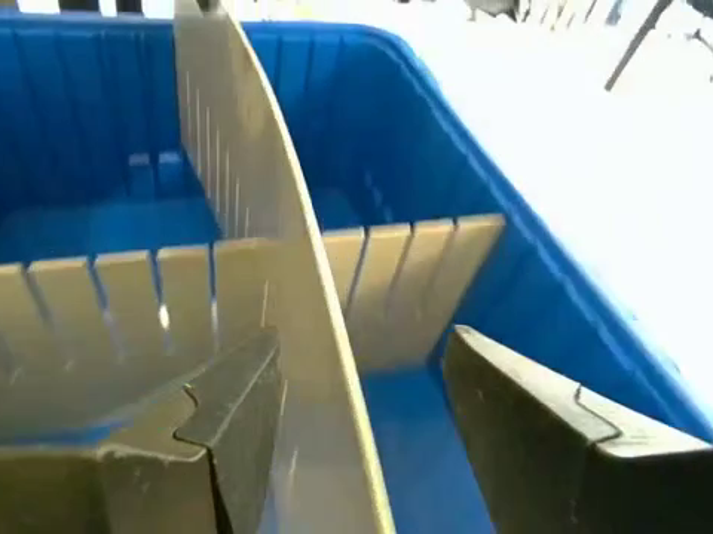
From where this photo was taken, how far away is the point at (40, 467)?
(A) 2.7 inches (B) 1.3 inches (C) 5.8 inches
(B) 1.3 inches
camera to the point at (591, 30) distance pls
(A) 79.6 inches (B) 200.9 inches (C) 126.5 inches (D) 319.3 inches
(C) 126.5 inches
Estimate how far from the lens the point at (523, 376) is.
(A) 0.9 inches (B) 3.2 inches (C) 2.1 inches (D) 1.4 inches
(B) 3.2 inches
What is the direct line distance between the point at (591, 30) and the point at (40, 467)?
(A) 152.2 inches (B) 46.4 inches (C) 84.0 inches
(A) 152.2 inches
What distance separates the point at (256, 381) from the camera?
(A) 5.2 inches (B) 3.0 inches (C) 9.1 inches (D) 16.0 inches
(B) 3.0 inches
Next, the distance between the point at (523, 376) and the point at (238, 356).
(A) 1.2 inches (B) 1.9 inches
(B) 1.9 inches
